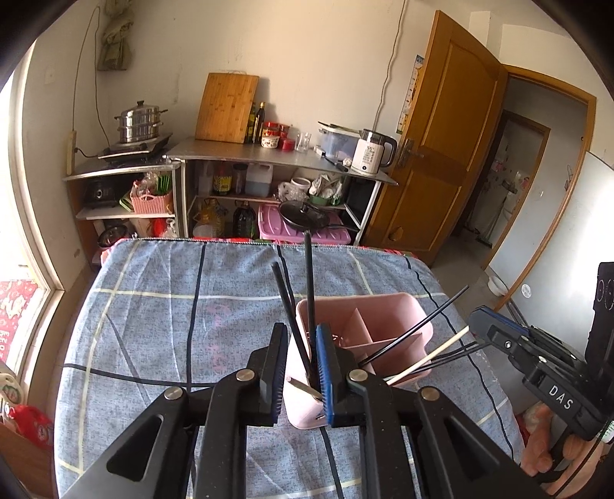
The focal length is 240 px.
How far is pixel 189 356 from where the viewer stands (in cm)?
28.0

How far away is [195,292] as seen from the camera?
14.54 inches

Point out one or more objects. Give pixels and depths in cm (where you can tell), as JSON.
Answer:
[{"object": "pale utensil", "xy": [303, 386]}, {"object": "pink divided utensil holder", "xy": [384, 307], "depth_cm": 26.4}]

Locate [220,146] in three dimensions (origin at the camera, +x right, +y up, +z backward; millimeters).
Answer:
(-450, 654, -1088)

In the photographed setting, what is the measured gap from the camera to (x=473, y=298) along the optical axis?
1.82 metres

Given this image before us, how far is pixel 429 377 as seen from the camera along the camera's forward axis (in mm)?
328

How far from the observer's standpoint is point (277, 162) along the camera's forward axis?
3.344ft

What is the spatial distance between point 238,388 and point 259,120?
1.46 metres

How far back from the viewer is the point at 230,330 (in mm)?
330

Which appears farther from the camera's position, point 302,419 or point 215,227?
point 215,227

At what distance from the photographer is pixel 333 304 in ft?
0.78

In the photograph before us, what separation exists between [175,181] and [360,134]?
95.2 centimetres

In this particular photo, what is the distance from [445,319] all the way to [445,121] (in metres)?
1.30

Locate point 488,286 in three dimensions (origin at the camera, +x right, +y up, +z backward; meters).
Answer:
(2.059, -0.193, -2.049)

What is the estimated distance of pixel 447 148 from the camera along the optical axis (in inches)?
46.25

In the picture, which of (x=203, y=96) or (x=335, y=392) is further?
(x=203, y=96)

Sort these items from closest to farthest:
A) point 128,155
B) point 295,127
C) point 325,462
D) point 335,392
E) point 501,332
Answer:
1. point 335,392
2. point 501,332
3. point 325,462
4. point 128,155
5. point 295,127

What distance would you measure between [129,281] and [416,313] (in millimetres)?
462
